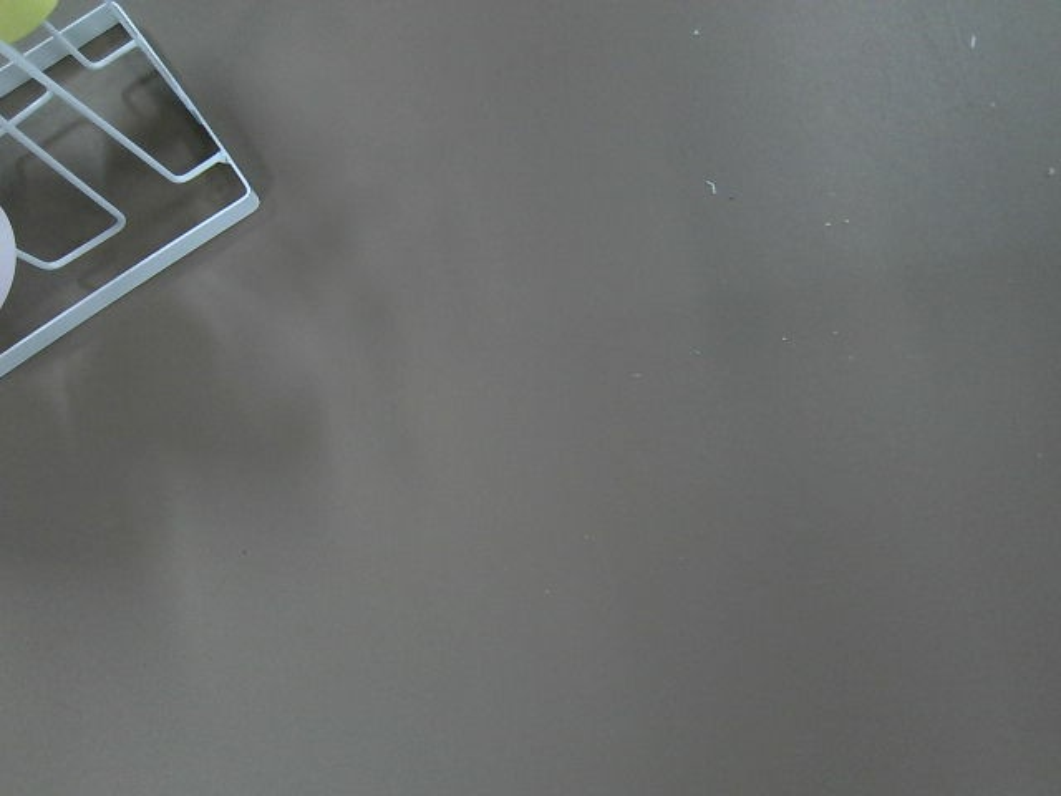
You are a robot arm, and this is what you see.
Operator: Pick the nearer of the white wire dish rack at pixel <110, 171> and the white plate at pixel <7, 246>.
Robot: white plate
